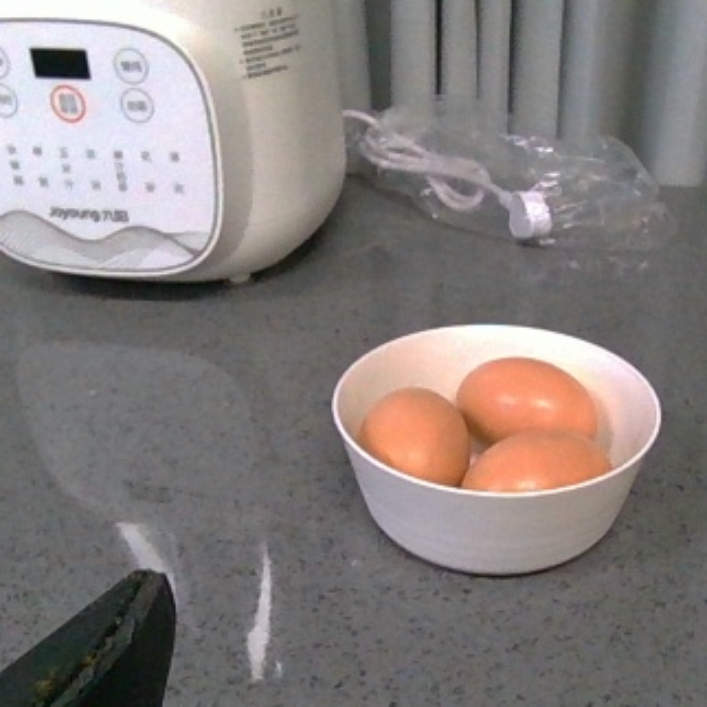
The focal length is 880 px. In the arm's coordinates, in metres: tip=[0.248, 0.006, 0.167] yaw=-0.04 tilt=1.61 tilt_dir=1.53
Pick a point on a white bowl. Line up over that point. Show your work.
White bowl: pixel (495, 523)
Spot straight below the gripper: below the picture
Gap right in the picture ≈ 0.007 m
Gap up in the picture ≈ 0.153 m
Picture right, in the arm's axes = (cos(yaw), sin(yaw)) = (cos(-0.04), sin(-0.04)) = (0.999, -0.040)
Picture up, in the arm's axes = (-sin(yaw), cos(yaw)) = (0.040, 0.999)
Move = gap right × picture right + gap up × picture up = 0.007 × (0.999, -0.040) + 0.153 × (0.040, 0.999) = (0.013, 0.153) m
New position = tip + move = (0.248, 0.006) + (0.013, 0.153) = (0.261, 0.159) m
Length of the move = √(0.013² + 0.153²) = 0.154 m
Lined up before moving (within 0.02 m)? 0.154 ≥ 0.02, so no
